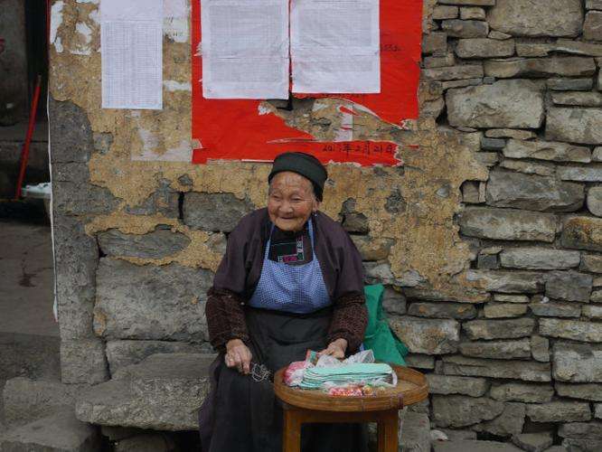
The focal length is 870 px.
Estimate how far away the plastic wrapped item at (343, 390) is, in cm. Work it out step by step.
Opposite edges: (326, 391), (363, 390)
Physical size: about 12.9 cm
Apparent size = sqrt((363 - 326)^2 + (391 - 390)^2) = 37 px
Depth = focal length * physical size / apparent size = 870 * 12.9 / 37 = 303.3 cm
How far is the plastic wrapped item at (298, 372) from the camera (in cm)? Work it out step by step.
Opposite edges: (306, 360), (287, 385)
Physical size: about 11.5 cm
Apparent size = sqrt((306 - 287)^2 + (385 - 360)^2) = 31 px
Depth = focal length * physical size / apparent size = 870 * 11.5 / 31 = 322.7 cm
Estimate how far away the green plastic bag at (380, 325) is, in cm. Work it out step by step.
Opposite edges: (368, 284), (398, 365)
Physical size: about 38.6 cm
Apparent size = sqrt((398 - 368)^2 + (365 - 284)^2) = 86 px
Depth = focal length * physical size / apparent size = 870 * 38.6 / 86 = 390.5 cm
